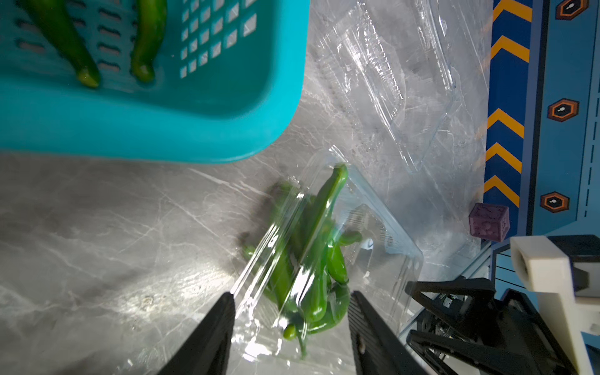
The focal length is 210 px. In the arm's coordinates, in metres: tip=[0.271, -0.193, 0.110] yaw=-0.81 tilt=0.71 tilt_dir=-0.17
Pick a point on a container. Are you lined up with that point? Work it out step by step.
Container: at (328, 190)
Where the gripper would land if lowered vertically: (229, 243)
Offset right in the picture ≈ 0.056 m
Offset up in the picture ≈ 0.042 m
Picture right, in the arm's axes = (cos(yaw), sin(yaw)) = (cos(-0.81), sin(-0.81)) = (0.689, -0.724)
Picture up, in the arm's axes = (-sin(yaw), cos(yaw)) = (0.724, 0.689)
Move = offset right · picture right + offset up · picture up = 0.056 · (0.689, -0.724) + 0.042 · (0.724, 0.689) = (0.069, -0.012) m
Goal = tip + move = (0.271, -0.193) + (0.069, -0.012) = (0.340, -0.205) m
Length of the move = √(0.069² + (-0.012)²) = 0.070 m
Lined up (within 0.02 m)? 0.070 ≥ 0.02, so no
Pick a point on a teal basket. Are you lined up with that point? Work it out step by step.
Teal basket: at (255, 39)
Where the gripper would land if lowered vertically: (229, 243)
Offset right in the picture ≈ -0.018 m (measured in the arm's xy plane; from this camera angle, the point appears right of the landing spot)
Offset up in the picture ≈ 0.100 m
Picture right, in the arm's axes = (cos(yaw), sin(yaw)) = (cos(-0.81), sin(-0.81)) = (0.689, -0.724)
Picture up, in the arm's axes = (-sin(yaw), cos(yaw)) = (0.724, 0.689)
Move = offset right · picture right + offset up · picture up = -0.018 · (0.689, -0.724) + 0.100 · (0.724, 0.689) = (0.060, 0.082) m
Goal = tip + move = (0.271, -0.193) + (0.060, 0.082) = (0.331, -0.111) m
Length of the move = √(0.060² + 0.082²) = 0.102 m
Lined up (within 0.02 m)? 0.102 ≥ 0.02, so no
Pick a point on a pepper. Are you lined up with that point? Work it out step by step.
Pepper: at (155, 32)
Where the gripper would land if lowered vertically: (229, 243)
Offset right in the picture ≈ -0.046 m
Offset up in the picture ≈ 0.128 m
Picture right, in the arm's axes = (cos(yaw), sin(yaw)) = (cos(-0.81), sin(-0.81)) = (0.689, -0.724)
Picture up, in the arm's axes = (-sin(yaw), cos(yaw)) = (0.724, 0.689)
Move = offset right · picture right + offset up · picture up = -0.046 · (0.689, -0.724) + 0.128 · (0.724, 0.689) = (0.061, 0.121) m
Goal = tip + move = (0.271, -0.193) + (0.061, 0.121) = (0.332, -0.072) m
Length of the move = √(0.061² + 0.121²) = 0.136 m
Lined up (within 0.02 m)? 0.136 ≥ 0.02, so no
